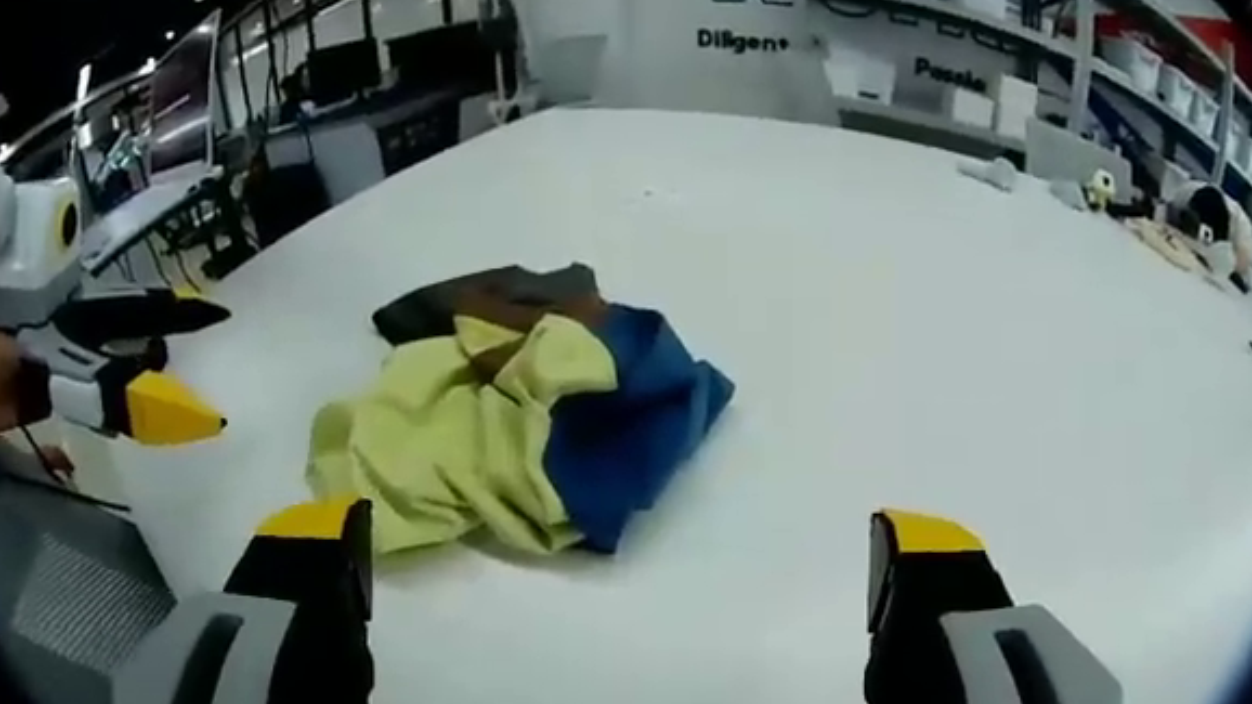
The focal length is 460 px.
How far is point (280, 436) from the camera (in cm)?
23.6
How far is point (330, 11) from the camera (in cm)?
329.8
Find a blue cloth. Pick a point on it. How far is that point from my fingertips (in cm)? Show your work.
Where the fingertips would meet: pixel (649, 489), depth ≈ 12.8 cm
Blue cloth: pixel (618, 442), depth ≈ 19.4 cm
Forward = object depth - fingertip depth = 19.4 - 12.8 = 6.6 cm
Right of the fingertips ≈ -0.8 cm
Down from the fingertips ≈ 0.6 cm
Total distance = sqrt(forward^2 + right^2 + down^2) = sqrt(6.6^2 + (-0.8)^2 + 0.6^2) = 6.7 cm
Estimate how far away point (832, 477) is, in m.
0.205
